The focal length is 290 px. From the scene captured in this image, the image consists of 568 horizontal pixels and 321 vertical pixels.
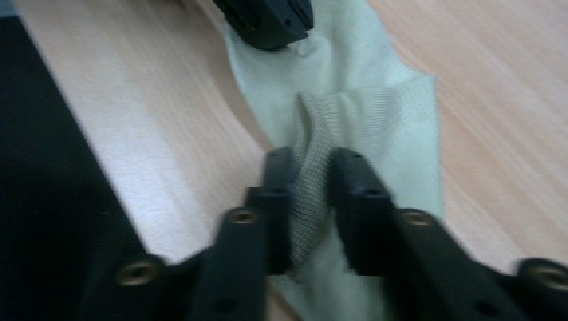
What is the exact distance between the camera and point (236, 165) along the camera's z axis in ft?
0.38

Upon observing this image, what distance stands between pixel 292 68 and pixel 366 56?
0.092ft

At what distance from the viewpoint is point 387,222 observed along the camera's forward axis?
0.232 ft

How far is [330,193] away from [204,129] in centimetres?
6.0

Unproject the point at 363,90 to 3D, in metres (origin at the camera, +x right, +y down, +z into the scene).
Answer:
(0.027, -0.024, 0.099)

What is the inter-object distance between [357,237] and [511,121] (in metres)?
0.11

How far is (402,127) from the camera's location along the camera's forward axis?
0.10 metres

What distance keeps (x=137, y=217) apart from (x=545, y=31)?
8.71 inches

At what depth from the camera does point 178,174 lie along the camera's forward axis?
11.2 centimetres

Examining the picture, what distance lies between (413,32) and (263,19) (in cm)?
8.6

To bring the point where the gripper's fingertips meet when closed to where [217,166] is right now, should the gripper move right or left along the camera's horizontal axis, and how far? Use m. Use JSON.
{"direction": "left", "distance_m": 0.035}

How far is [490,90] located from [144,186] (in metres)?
0.16

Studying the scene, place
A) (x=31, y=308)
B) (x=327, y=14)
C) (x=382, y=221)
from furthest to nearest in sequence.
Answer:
1. (x=327, y=14)
2. (x=31, y=308)
3. (x=382, y=221)

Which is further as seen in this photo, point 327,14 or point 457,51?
point 457,51

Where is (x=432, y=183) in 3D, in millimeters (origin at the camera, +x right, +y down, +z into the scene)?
(50, 8, 98)

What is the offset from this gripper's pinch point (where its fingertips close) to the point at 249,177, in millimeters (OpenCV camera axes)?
(-22, 0, 2)

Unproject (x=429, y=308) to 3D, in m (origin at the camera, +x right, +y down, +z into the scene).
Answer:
(0.025, 0.025, 0.049)

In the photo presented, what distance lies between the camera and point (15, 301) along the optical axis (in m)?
0.10

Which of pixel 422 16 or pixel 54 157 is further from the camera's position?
pixel 422 16

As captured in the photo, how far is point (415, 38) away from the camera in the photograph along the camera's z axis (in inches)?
5.77

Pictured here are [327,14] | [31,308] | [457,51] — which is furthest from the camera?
[457,51]

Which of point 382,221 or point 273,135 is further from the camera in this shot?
point 273,135

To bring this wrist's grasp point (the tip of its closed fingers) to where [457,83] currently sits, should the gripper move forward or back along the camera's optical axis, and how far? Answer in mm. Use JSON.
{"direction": "forward", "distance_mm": 27}

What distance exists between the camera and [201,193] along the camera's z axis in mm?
111

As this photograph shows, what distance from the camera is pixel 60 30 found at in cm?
12.9

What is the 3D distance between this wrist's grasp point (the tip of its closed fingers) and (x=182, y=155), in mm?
49

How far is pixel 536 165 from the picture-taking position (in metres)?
0.13
